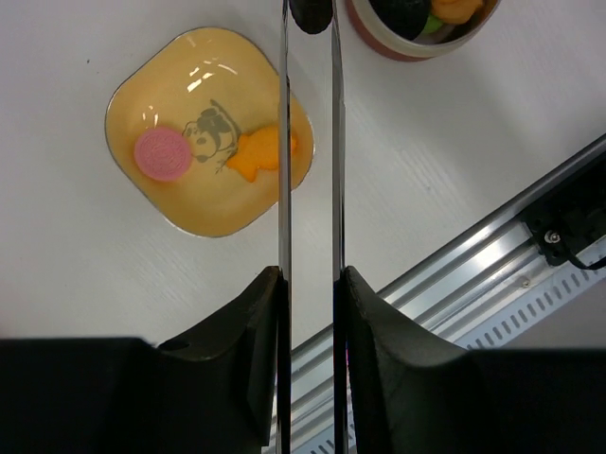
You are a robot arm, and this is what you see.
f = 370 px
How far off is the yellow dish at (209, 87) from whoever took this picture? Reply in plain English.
30.9 cm or so.
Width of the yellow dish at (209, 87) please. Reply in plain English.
14.4 cm, roughly.
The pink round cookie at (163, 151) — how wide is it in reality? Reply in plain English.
roughly 4.4 cm
